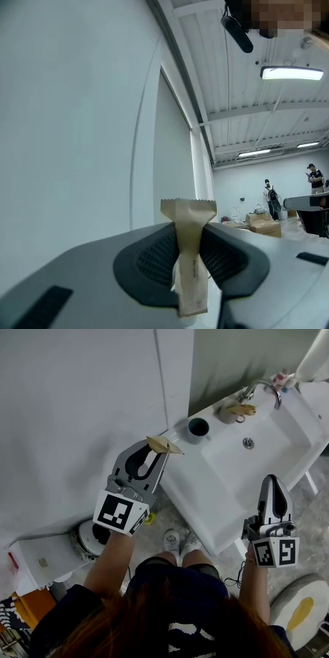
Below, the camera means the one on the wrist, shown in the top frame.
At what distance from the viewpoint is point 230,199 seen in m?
4.092

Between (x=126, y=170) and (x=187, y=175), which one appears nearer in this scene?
(x=126, y=170)

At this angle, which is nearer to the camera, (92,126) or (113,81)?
(92,126)

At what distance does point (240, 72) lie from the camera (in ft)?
4.162

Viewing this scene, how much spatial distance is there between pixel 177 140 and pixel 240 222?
2428 mm

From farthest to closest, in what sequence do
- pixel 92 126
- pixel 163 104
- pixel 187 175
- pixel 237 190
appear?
pixel 237 190 → pixel 187 175 → pixel 163 104 → pixel 92 126

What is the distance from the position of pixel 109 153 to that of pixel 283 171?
590.3 cm

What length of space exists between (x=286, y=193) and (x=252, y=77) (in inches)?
187.37

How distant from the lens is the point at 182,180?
4.329ft

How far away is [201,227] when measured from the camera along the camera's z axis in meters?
0.089

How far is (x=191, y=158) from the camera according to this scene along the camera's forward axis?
77.63 inches

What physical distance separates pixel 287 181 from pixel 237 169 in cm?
236.2

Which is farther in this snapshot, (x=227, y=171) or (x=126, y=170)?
(x=227, y=171)

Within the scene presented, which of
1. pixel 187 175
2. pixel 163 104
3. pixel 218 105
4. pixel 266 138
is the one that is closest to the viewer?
pixel 163 104

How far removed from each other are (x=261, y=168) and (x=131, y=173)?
210.90 inches

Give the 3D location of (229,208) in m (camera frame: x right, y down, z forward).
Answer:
(2.695, 1.879, 4.025)

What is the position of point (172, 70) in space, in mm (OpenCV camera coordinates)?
(53, -1146, 1159)

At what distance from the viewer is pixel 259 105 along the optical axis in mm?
1785

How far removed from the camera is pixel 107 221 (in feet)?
0.702

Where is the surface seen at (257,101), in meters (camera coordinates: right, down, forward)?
(1.911, -1.405, 1.711)

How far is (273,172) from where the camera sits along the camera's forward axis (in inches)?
132.90

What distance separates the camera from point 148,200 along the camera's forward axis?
1.136ft

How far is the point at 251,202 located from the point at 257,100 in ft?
12.930
